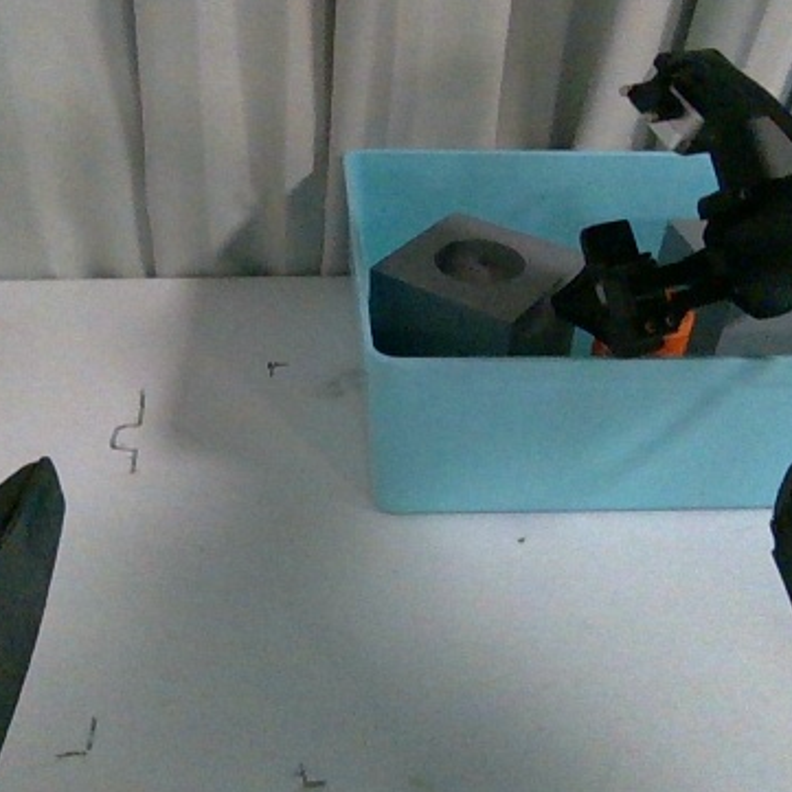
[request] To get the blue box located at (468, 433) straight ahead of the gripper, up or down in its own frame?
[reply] down
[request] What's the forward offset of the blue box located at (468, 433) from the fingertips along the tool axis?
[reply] about 24.1 centimeters
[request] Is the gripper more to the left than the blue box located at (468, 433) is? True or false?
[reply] true
